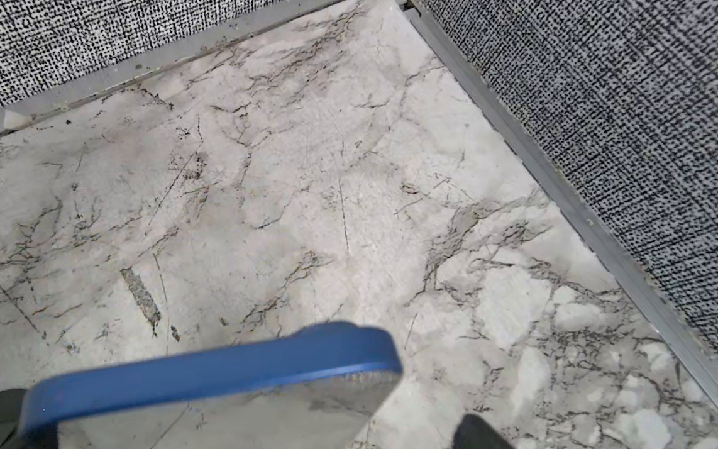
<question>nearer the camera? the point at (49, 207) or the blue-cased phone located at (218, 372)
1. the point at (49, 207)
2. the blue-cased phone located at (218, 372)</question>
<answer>2.</answer>
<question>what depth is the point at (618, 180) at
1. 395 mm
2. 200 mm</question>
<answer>1.</answer>
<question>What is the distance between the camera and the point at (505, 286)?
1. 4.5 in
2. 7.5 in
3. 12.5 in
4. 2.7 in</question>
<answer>3.</answer>
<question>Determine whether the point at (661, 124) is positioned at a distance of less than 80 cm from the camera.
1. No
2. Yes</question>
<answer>2.</answer>
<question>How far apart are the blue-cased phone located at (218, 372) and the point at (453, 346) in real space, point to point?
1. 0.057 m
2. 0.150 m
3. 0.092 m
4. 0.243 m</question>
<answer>4.</answer>
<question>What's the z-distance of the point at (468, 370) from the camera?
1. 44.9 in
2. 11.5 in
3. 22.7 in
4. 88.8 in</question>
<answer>2.</answer>
